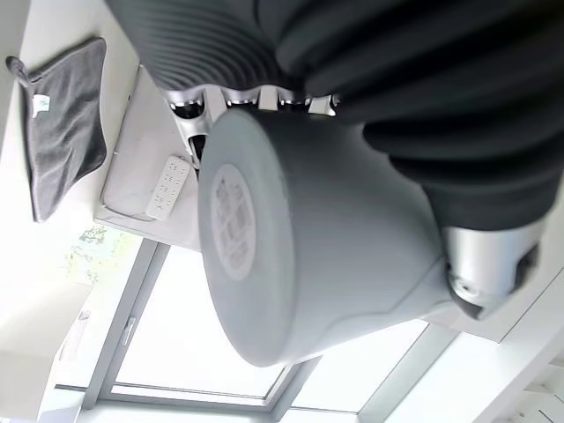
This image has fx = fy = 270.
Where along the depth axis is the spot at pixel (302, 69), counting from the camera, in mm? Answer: It's about 61 millimetres away.
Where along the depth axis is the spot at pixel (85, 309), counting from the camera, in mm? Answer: It's about 700 millimetres away.
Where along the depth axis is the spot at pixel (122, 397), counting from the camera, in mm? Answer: It's about 1690 millimetres away.
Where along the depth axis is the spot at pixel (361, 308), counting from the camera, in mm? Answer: It's about 77 millimetres away.
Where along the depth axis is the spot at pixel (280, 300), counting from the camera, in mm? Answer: It's about 71 millimetres away.
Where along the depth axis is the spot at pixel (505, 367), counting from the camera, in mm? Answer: It's about 1727 millimetres away.
